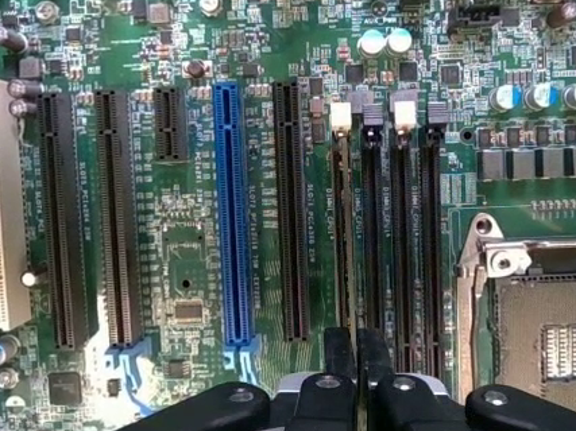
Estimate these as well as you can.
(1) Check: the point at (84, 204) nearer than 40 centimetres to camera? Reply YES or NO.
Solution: YES
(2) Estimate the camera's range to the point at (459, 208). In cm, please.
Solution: 18.7
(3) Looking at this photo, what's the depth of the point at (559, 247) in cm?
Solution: 18.3
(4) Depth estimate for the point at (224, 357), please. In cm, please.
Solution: 19.7
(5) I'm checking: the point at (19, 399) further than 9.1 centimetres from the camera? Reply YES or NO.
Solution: YES
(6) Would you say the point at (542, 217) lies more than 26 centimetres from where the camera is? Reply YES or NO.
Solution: NO
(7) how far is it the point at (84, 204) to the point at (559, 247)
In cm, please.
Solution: 17.1
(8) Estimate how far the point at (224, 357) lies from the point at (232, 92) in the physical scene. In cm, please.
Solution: 9.6
